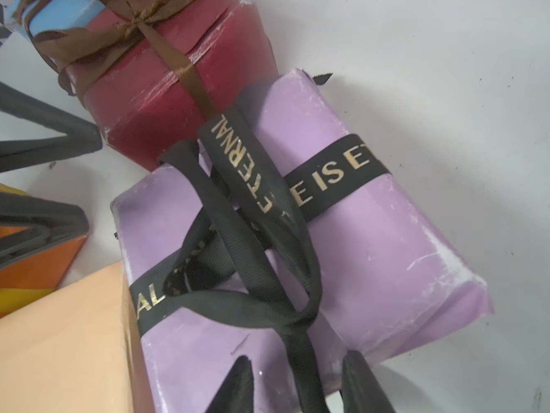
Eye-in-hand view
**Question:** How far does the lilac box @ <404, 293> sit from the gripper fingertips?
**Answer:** ~2 inches

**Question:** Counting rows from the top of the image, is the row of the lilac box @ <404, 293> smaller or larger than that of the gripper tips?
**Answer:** smaller

